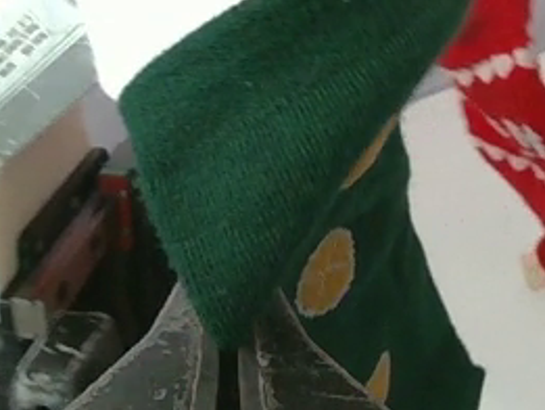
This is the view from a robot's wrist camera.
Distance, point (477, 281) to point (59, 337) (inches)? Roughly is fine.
18 inches.

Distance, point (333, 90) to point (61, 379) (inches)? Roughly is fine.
3 inches.

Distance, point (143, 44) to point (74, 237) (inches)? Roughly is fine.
4 inches.

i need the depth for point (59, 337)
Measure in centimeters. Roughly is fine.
15 centimeters.

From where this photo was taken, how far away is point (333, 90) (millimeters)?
105 millimeters.

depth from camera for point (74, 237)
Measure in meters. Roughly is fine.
0.20 meters.

